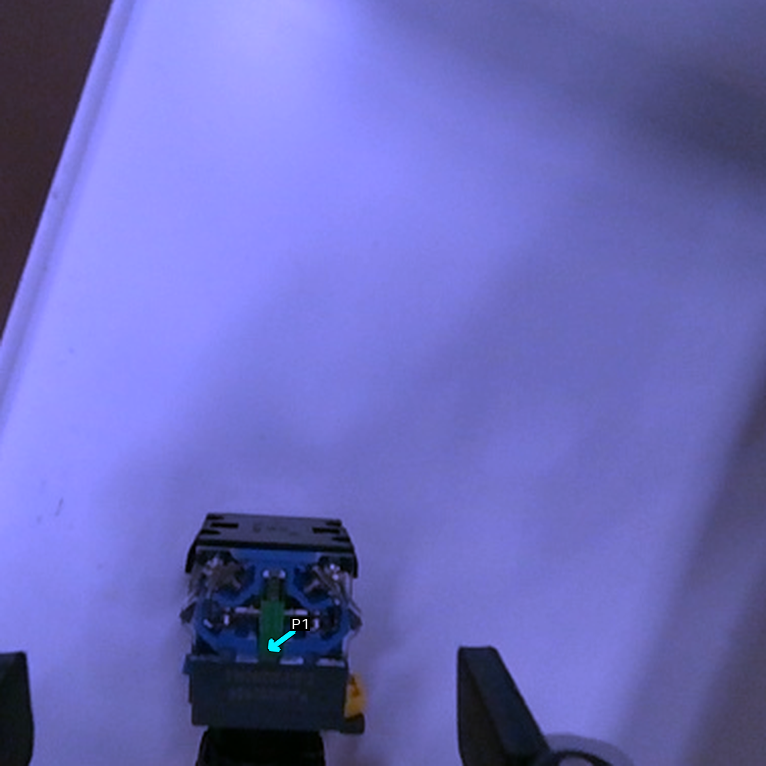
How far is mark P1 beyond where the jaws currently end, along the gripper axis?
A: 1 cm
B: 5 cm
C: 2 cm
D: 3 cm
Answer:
B: 5 cm
